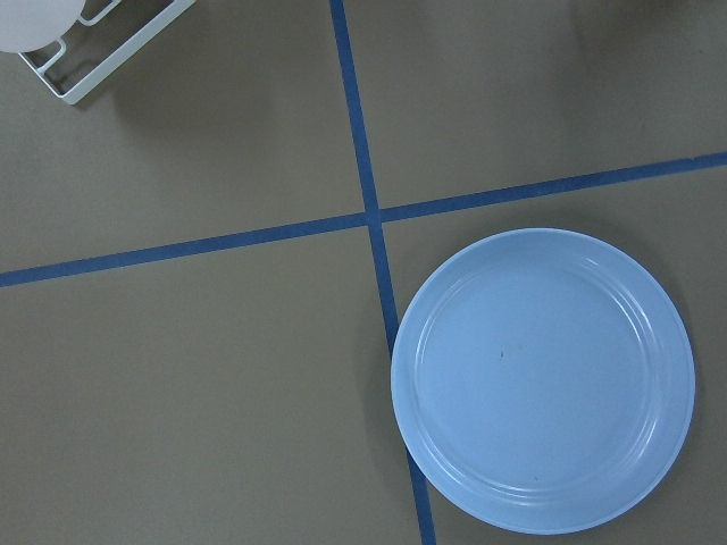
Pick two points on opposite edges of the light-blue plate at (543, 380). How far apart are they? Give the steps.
True size ≈ 21.2 cm
Edge pixels: (391, 382), (695, 382)
Apparent size = 695 − 391 = 304 px
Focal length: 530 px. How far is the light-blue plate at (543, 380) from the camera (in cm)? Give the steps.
Distance = focal length × true size ÷ apparent size = 530 × 21.2 ÷ 304 = 37.0 cm
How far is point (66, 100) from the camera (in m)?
0.385
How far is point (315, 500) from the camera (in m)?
0.377
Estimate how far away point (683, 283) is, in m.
0.384
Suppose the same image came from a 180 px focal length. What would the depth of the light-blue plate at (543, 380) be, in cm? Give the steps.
Distance = focal length × true size ÷ apparent size = 180 × 21.2 ÷ 304 = 12.6 cm
